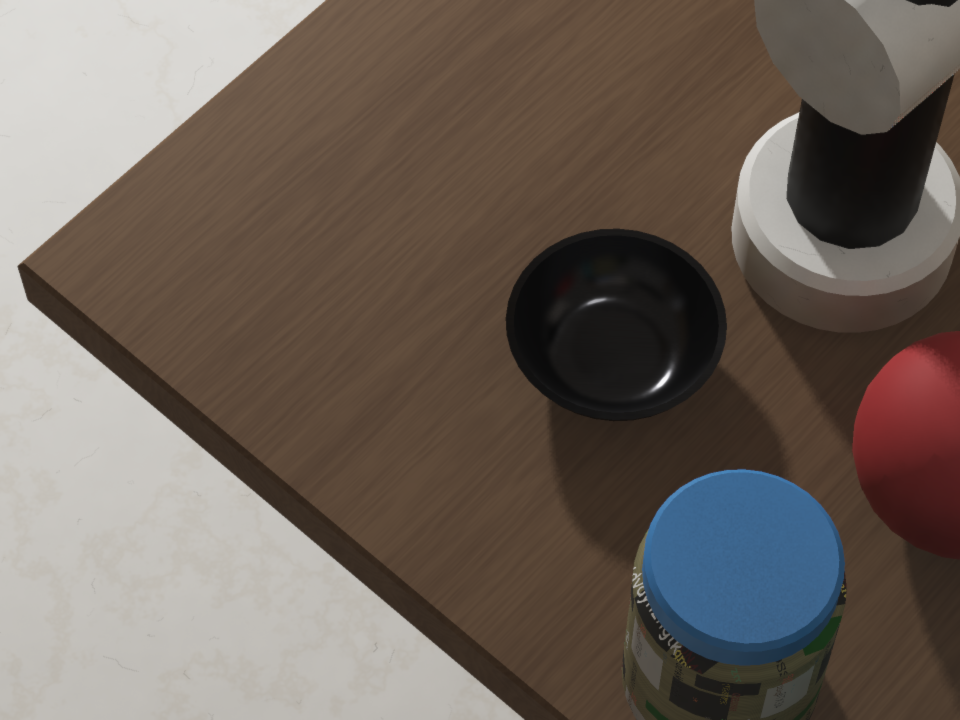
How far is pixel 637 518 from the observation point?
0.939 m

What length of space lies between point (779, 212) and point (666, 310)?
0.056 metres

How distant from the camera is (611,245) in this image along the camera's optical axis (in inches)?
38.28

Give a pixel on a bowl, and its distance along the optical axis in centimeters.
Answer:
[616,324], 97.4 centimeters

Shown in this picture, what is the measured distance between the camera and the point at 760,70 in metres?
1.036

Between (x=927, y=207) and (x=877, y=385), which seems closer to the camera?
(x=877, y=385)

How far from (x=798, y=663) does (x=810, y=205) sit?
0.196m

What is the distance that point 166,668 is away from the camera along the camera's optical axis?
1623mm

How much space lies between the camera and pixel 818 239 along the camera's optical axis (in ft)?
3.135

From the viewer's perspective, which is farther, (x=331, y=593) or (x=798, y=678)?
(x=331, y=593)

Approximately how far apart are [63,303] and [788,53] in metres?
0.298

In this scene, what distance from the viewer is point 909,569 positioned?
3.047ft

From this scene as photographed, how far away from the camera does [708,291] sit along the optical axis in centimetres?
95.9

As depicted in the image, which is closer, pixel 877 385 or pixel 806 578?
pixel 806 578

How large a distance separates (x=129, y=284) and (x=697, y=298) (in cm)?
21.6

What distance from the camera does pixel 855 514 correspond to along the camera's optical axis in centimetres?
93.9

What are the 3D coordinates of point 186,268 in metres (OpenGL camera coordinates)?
(-0.112, 0.035, -0.991)

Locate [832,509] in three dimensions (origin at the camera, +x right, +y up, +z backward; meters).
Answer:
(0.128, -0.054, -0.940)
